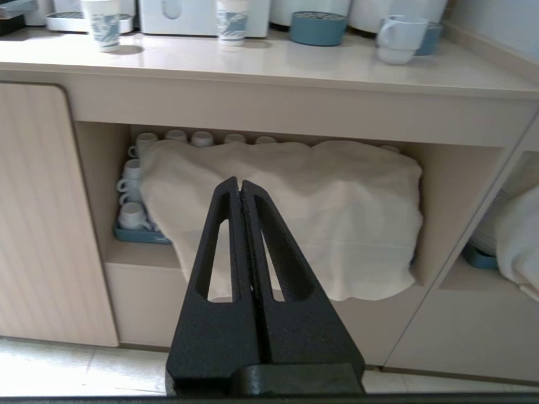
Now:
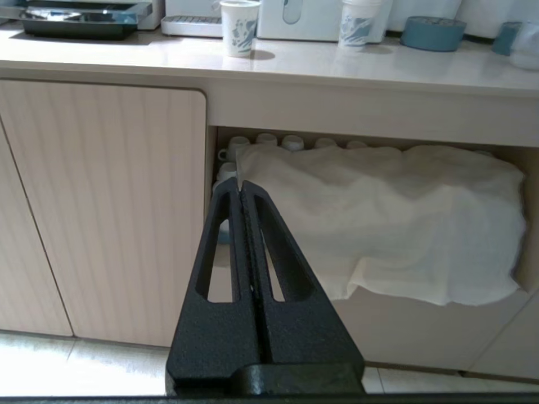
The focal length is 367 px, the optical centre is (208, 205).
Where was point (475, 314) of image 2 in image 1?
[378, 309]
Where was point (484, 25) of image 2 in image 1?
[369, 20]
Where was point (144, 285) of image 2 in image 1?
[49, 282]
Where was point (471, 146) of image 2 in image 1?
[378, 141]
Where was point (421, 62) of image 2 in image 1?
[291, 56]
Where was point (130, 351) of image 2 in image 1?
[50, 350]
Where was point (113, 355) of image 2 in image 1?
[33, 354]
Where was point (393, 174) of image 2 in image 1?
[291, 169]
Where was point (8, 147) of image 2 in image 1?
out of view
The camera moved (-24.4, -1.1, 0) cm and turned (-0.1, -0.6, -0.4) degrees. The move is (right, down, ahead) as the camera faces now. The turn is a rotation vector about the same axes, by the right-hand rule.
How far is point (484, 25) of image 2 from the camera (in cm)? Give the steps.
Same point in image 1: (369, 20)
Lens distortion: small
Without the rotation = (369, 20) rotated by (0.1, 0.6, 0.4) degrees = (375, 19)
Parallax in x = 375 - 484 = -109 px
Pixels from centre = 375 - 208 = 167 px
Depth = (focal length * move right - pixels from centre * move ahead) / parallax = (367 * (-24.4) - 167 * 0) / (-109) = (-8954.8 - 0) / (-109) = -8954.8 / (-109) = 82.2 cm
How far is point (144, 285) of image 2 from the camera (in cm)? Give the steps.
Same point in image 1: (49, 282)
Lens distortion: small
Without the rotation = (49, 282) rotated by (0.1, 0.6, 0.4) degrees = (53, 280)
Parallax in x = 53 - 144 = -91 px
Pixels from centre = 53 - 208 = -155 px
Depth = (focal length * move right - pixels from centre * move ahead) / parallax = (367 * (-24.4) - (-155) * 0) / (-91) = (-8954.8 - 0) / (-91) = -8954.8 / (-91) = 98.4 cm
